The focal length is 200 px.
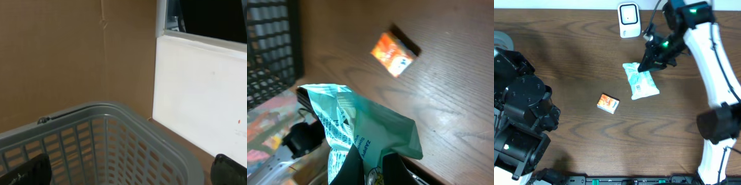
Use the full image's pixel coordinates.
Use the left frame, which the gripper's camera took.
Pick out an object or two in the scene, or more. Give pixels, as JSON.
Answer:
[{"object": "grey plastic mesh basket", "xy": [134, 131]}]

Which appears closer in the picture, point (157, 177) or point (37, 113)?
point (157, 177)

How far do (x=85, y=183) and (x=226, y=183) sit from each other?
489 millimetres

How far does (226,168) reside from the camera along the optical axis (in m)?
0.08

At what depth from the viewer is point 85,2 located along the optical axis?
1.746 feet

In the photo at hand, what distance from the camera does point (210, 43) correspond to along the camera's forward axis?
24.10 inches

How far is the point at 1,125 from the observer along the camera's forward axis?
0.51m

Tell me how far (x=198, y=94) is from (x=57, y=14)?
48.5 centimetres

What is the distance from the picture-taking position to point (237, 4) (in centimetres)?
53.2

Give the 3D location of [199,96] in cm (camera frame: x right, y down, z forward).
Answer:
(25.3, 1.2, 66.3)

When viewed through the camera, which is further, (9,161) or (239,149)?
(239,149)

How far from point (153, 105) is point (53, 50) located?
0.48m

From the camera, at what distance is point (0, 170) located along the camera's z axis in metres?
0.39

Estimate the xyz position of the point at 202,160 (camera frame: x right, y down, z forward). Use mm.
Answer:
(265, 228, 668)

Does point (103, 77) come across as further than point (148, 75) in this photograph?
No

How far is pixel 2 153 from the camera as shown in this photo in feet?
1.23

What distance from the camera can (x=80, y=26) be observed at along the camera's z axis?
54.9 cm

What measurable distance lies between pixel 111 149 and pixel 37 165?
1.385ft
